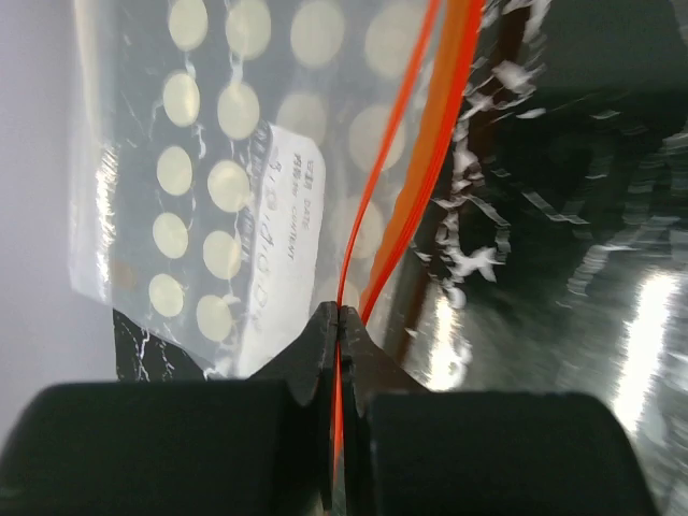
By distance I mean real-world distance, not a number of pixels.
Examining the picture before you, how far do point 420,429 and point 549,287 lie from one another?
15.9cm

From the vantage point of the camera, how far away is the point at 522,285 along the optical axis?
0.577 feet

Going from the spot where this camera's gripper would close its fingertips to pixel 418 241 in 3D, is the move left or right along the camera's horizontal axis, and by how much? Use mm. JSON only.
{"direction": "right", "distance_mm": 35}

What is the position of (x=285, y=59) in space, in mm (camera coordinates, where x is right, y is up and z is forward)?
(-29, 99, 204)

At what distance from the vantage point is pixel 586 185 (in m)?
0.159

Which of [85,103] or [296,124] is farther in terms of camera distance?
[85,103]

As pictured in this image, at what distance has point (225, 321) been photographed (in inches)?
10.07

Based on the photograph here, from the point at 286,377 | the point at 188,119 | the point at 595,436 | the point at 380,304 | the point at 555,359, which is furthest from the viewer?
the point at 188,119

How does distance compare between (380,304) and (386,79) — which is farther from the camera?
(380,304)

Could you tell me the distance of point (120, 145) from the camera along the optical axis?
0.268 m

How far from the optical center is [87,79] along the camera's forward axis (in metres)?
0.271

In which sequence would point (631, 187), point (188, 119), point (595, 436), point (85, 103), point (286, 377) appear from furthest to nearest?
point (85, 103), point (188, 119), point (631, 187), point (286, 377), point (595, 436)

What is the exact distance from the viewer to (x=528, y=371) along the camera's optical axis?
18.2 centimetres

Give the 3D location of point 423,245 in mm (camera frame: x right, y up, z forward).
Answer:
(35, 7, 192)

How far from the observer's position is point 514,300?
17.9cm

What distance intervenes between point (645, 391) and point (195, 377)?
250mm

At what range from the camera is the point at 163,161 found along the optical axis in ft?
0.832

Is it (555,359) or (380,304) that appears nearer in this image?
(555,359)

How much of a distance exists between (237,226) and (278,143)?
5.4cm

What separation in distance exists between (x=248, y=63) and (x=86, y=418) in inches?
8.51

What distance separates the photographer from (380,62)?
0.602 ft

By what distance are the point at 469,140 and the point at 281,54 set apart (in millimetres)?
102

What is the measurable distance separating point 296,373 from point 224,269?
174 millimetres

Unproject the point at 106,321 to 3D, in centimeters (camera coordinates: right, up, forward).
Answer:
(-18.0, -4.5, 31.3)

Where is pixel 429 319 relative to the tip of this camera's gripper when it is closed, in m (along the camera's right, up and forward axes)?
(0.041, -0.008, 0.048)

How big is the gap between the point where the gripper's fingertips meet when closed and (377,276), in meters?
0.058

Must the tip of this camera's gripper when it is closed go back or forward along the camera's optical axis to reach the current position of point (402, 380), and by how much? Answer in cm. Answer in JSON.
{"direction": "back", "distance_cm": 6.5}
